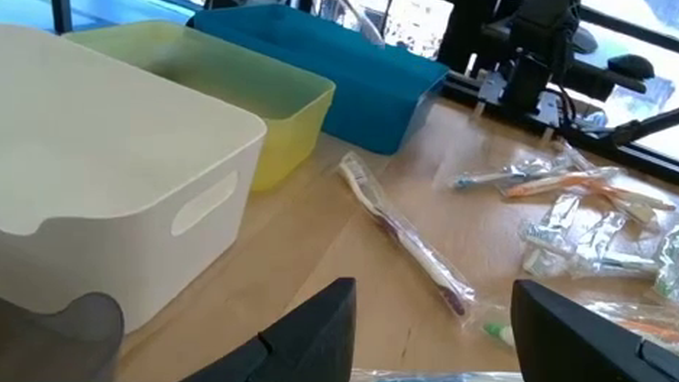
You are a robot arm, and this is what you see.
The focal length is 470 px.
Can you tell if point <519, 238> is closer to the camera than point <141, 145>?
No
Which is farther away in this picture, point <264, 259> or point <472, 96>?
Point <472, 96>
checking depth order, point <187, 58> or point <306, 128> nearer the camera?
Point <306, 128>
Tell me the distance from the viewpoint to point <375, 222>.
15.0 inches
